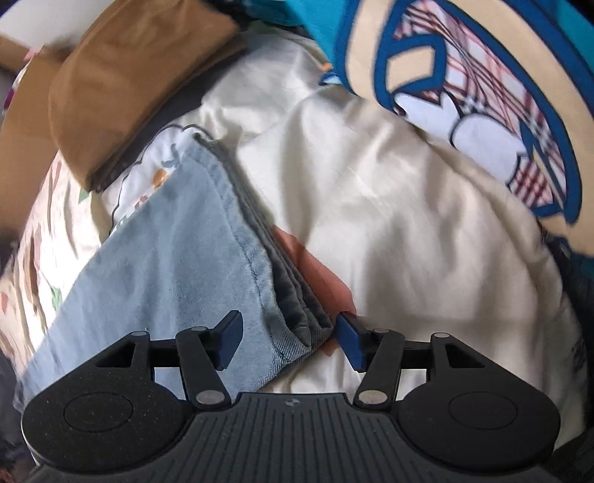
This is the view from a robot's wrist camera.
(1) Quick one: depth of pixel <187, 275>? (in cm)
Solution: Approximately 22.7 cm
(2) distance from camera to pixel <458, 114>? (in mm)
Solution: Approximately 127 mm
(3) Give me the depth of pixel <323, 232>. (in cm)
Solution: Approximately 18.7 cm
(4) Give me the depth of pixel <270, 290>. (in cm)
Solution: Approximately 18.0 cm
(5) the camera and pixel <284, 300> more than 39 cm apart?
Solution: No
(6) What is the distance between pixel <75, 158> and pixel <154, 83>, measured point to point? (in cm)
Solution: Approximately 15.0 cm
